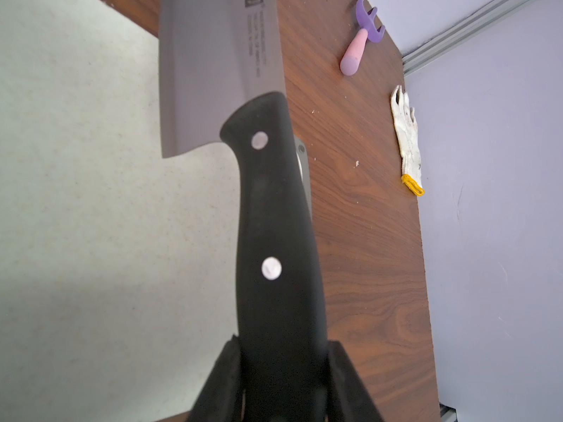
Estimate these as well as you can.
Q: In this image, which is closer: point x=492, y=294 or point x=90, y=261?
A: point x=90, y=261
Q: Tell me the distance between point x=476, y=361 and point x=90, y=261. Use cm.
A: 59.5
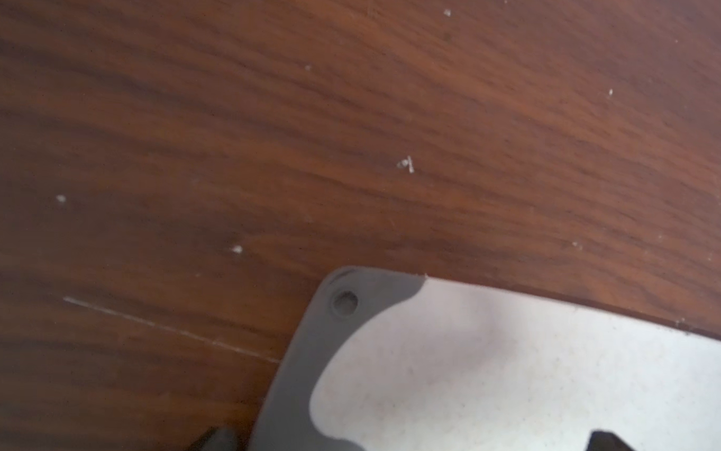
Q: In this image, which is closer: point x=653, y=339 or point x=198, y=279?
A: point x=198, y=279
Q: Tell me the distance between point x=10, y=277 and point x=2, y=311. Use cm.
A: 0.7
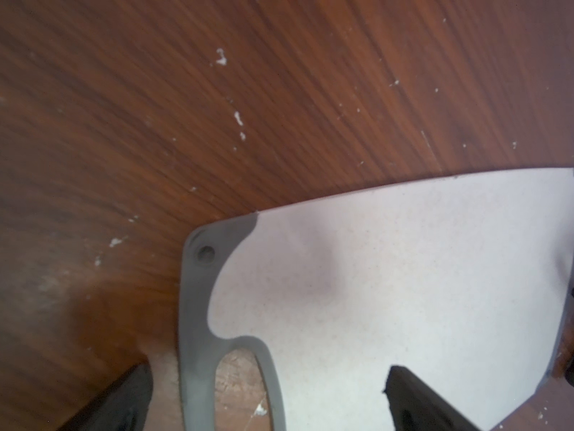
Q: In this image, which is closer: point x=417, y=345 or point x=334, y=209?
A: point x=334, y=209
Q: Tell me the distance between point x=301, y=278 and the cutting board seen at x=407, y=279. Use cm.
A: 7.2
